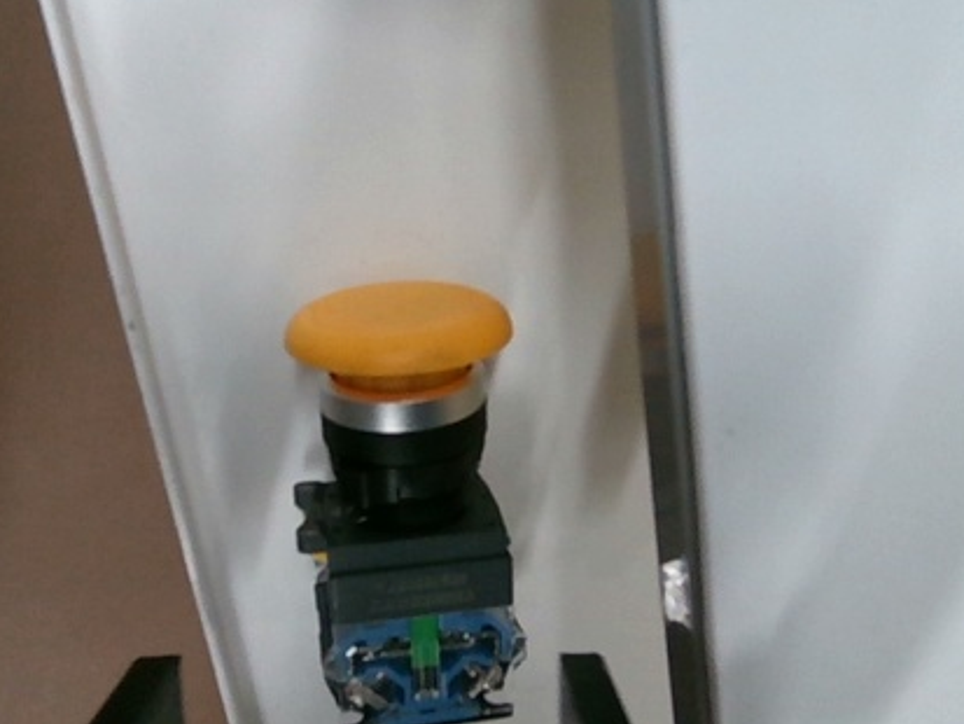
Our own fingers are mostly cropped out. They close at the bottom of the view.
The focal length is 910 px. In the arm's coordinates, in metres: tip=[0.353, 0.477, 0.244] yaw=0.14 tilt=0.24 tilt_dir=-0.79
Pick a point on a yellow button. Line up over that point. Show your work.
Yellow button: pixel (402, 335)
Spot straight below the gripper: (370, 690)
Offset right in the picture ~ 0.007 m
Offset up in the picture ~ 0.069 m
Picture right, in the arm's axes = (cos(yaw), sin(yaw)) = (cos(0.14), sin(0.14)) = (0.990, 0.140)
Picture up, in the arm's axes = (-sin(yaw), cos(yaw)) = (-0.140, 0.990)
Move = offset right * picture right + offset up * picture up = 0.007 * (0.990, 0.140) + 0.069 * (-0.140, 0.990) = (-0.003, 0.069) m
Target = tip + move = (0.353, 0.477) + (-0.003, 0.069) = (0.350, 0.546) m
Length of the move = sqrt((-0.003)**2 + 0.069**2) = 0.069 m
Lined up already (within 0.02 m)? 0.069 >= 0.02, so no
